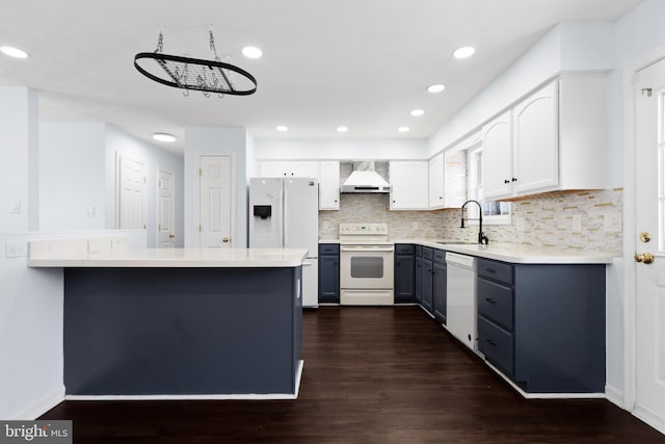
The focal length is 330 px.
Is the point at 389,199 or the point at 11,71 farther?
the point at 389,199

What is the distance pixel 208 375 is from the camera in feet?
7.11

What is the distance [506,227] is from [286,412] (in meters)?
2.79

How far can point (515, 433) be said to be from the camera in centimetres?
180

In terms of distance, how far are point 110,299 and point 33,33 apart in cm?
198

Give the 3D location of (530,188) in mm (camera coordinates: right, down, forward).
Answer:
(1511, -254, 2525)

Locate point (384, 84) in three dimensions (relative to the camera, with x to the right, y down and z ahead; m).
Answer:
(0.50, -1.32, 3.18)

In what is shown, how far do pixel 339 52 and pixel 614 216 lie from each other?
2.24m

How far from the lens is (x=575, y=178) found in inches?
87.3

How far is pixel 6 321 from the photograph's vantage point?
1824 millimetres

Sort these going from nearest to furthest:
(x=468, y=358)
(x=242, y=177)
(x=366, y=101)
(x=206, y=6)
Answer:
(x=206, y=6), (x=468, y=358), (x=366, y=101), (x=242, y=177)

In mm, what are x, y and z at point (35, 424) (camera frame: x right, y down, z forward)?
(-1651, 1128, 1842)

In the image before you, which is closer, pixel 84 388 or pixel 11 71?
pixel 84 388

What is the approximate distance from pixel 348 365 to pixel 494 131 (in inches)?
96.1

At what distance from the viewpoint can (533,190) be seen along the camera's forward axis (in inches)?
98.5

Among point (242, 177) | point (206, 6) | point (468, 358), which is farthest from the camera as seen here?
point (242, 177)

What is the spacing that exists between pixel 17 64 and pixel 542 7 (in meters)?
4.08

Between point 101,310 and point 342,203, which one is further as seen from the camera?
point 342,203

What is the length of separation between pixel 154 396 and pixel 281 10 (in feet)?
8.55

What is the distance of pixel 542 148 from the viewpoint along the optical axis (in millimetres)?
2385

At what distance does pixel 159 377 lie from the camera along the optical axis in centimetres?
216

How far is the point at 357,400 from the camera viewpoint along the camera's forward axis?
6.96ft

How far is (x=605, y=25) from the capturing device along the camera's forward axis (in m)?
2.19
